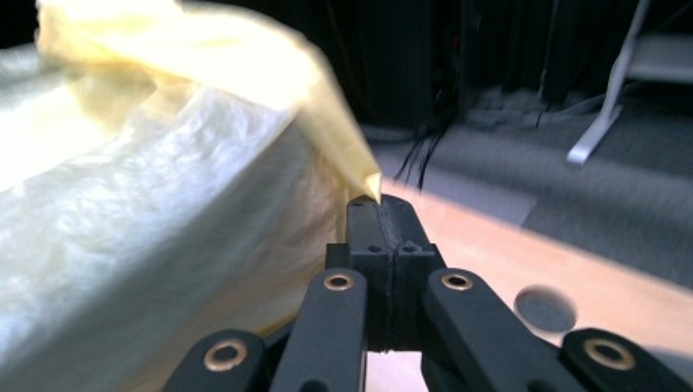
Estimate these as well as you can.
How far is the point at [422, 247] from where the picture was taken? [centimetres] 8.2 centimetres.
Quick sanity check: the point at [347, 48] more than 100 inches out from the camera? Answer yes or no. No.
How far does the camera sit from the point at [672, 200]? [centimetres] 123.0 centimetres.
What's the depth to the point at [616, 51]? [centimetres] 159.2 centimetres.
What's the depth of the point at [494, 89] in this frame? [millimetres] 2067 millimetres.
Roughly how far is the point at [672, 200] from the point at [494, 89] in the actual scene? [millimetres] 1088 millimetres.
